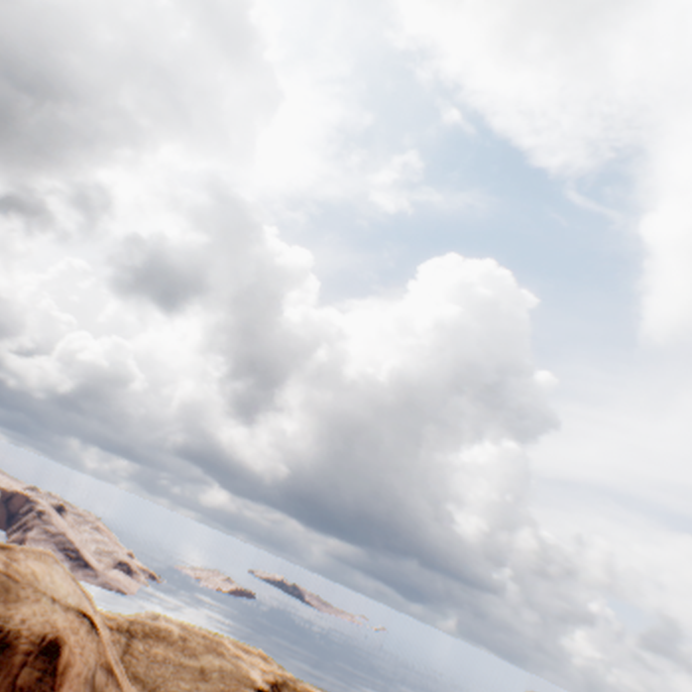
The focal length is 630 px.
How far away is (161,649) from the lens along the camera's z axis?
9003mm

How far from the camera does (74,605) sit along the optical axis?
21.0 feet

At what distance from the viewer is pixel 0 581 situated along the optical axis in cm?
576

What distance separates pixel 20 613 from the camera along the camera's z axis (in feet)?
18.1

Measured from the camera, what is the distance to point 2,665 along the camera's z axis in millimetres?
4951

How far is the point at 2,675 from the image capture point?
4.90 metres

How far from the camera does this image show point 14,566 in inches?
250

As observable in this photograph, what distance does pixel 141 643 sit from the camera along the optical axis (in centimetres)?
891

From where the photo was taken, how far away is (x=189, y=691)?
26.7 feet

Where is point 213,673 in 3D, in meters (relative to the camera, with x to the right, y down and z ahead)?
(-1.77, 4.07, 8.60)

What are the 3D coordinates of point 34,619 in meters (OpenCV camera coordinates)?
(-2.69, 2.27, 5.51)

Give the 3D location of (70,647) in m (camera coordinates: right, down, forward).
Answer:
(-2.34, 2.45, 5.46)
